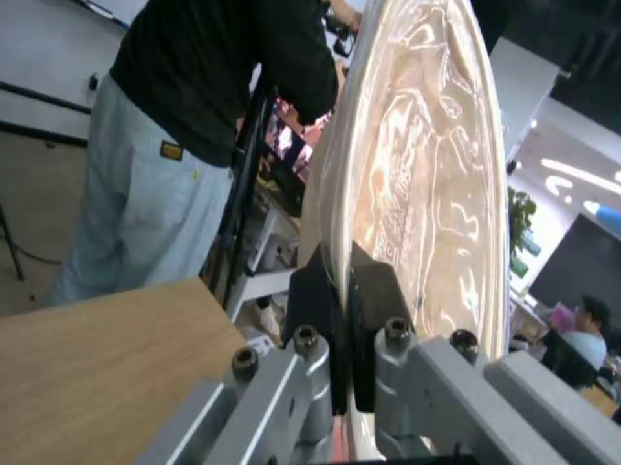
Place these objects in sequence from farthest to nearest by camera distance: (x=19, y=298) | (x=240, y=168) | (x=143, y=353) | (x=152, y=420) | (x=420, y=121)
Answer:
(x=19, y=298)
(x=240, y=168)
(x=143, y=353)
(x=152, y=420)
(x=420, y=121)

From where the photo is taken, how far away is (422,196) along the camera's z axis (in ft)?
0.648

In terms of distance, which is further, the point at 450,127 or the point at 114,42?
the point at 114,42

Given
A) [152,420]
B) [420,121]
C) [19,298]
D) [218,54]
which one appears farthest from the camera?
[19,298]

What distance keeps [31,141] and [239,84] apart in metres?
2.186

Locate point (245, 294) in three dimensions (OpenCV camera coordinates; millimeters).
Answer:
(-303, 196, 1457)

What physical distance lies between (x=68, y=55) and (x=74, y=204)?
759 mm

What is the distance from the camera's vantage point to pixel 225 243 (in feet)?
3.145

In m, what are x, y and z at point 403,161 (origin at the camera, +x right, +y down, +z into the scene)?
(0.057, -0.035, 0.192)

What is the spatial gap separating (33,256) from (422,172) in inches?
76.60

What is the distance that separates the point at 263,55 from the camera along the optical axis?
26.53 inches

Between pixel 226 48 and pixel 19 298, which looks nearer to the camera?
pixel 226 48

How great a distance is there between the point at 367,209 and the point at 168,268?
770mm

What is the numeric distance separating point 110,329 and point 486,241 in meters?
0.527

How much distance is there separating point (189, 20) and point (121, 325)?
453 millimetres

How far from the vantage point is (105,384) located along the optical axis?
0.426 meters

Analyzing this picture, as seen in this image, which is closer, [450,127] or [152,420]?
[450,127]

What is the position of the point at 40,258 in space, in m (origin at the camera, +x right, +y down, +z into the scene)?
(-1.342, 0.075, 1.527)

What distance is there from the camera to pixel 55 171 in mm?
1992

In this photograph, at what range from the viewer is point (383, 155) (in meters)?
0.185

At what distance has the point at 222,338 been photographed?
0.604 meters

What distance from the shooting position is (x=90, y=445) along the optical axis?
36.9cm

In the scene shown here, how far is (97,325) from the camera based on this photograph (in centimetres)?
48.0
